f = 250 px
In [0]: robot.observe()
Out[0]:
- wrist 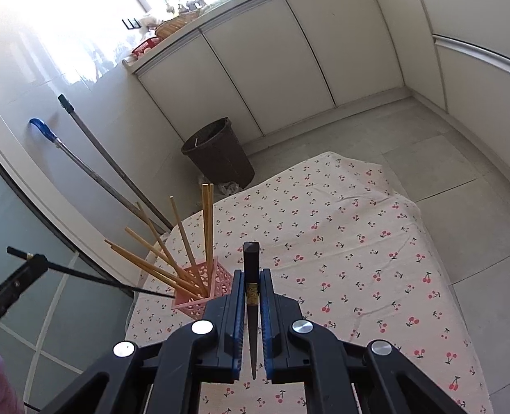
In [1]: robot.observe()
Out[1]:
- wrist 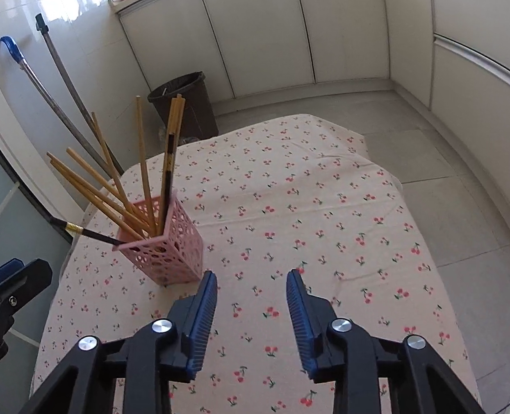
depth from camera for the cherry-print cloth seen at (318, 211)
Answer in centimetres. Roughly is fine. Approx. 35 centimetres.
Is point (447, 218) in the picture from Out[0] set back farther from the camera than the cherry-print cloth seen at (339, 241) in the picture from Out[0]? Yes.
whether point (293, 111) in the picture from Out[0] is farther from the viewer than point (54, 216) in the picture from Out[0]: Yes.
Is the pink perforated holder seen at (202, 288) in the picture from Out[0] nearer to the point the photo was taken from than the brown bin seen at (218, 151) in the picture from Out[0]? Yes.
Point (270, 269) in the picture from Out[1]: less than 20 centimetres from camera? No.
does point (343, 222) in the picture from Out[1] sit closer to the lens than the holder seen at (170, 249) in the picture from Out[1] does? No.
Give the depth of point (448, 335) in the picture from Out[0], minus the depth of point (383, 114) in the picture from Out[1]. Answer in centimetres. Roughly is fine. -75 centimetres.
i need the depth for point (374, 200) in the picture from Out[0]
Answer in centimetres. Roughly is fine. Approx. 42 centimetres.
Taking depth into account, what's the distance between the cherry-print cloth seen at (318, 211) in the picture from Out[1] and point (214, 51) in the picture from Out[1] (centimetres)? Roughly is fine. Approx. 99 centimetres.
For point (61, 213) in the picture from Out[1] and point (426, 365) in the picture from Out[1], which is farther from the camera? Point (61, 213) in the picture from Out[1].
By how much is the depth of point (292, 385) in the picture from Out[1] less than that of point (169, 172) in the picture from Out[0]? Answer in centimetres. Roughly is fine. 91 centimetres.
